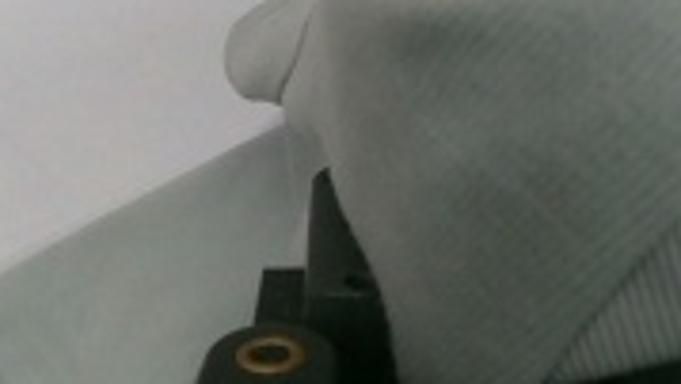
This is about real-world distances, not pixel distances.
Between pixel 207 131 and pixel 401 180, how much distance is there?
230 mm

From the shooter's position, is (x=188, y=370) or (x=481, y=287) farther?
(x=188, y=370)

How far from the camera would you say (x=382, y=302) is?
0.277 ft

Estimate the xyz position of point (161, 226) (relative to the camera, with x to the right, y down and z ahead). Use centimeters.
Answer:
(-6.4, 1.2, 29.8)

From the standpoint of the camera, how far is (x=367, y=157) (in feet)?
0.275

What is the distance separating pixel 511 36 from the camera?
2.85 inches

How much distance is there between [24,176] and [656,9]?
0.276 m

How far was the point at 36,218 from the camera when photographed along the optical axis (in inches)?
11.85

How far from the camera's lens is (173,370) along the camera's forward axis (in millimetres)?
290

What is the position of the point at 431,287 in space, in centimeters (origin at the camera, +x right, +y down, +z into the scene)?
(0.9, 0.9, 7.9)

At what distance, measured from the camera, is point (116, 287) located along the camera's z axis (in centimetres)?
29.5

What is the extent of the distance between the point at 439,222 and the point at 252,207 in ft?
0.733

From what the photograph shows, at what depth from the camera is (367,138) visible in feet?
0.275

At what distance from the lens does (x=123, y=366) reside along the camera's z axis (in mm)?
291

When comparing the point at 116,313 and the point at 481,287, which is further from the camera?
the point at 116,313

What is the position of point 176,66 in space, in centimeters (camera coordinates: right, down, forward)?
(-6.1, -4.7, 30.7)

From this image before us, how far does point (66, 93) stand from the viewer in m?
0.308

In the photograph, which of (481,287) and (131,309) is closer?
(481,287)

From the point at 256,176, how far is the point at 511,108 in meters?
0.230

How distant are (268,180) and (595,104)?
0.767 ft

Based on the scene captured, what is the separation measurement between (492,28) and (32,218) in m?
0.262
